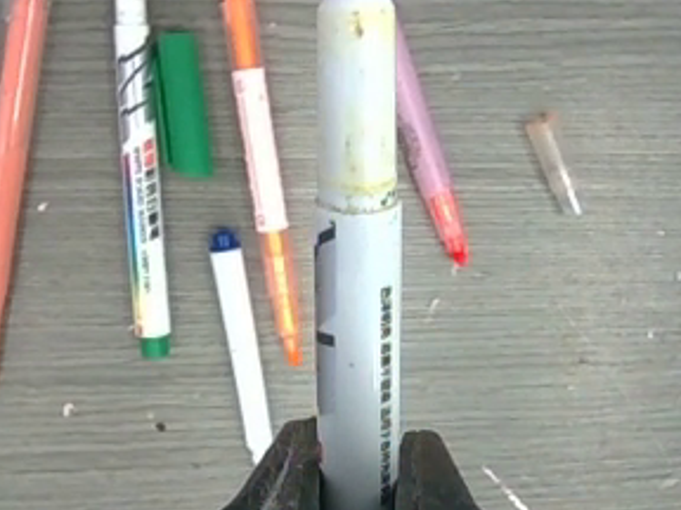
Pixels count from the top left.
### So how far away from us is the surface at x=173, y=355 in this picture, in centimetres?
29.7

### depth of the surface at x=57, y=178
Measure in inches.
11.1

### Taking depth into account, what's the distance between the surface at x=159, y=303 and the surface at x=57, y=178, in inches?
1.9

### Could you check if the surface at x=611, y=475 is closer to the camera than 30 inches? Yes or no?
Yes.

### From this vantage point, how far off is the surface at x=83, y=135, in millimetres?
282

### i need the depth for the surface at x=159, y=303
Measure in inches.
11.2

